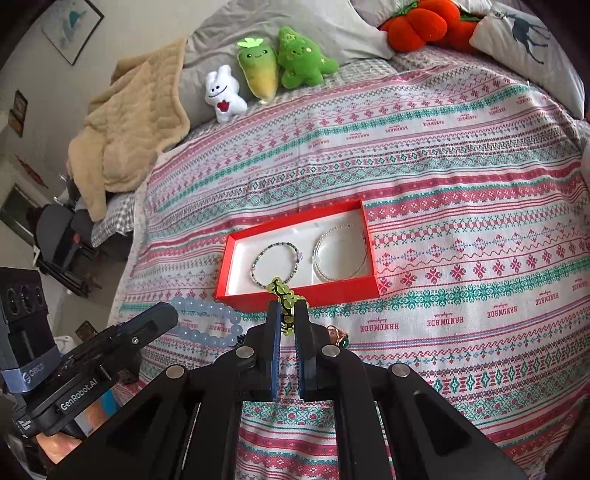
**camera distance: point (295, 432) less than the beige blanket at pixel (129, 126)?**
Yes.

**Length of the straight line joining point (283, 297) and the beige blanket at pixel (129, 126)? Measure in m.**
1.058

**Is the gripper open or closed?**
The gripper is nearly closed, with its jaws close together around a green beaded item.

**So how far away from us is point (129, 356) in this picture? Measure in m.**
0.100

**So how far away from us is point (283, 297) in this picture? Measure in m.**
0.128

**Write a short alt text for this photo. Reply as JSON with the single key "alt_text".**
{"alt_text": "A black gripper over a patterned bedspread, with bracelets in and around a red-rimmed box and plush toys near the pillows"}

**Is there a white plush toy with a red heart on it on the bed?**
Yes, there is.

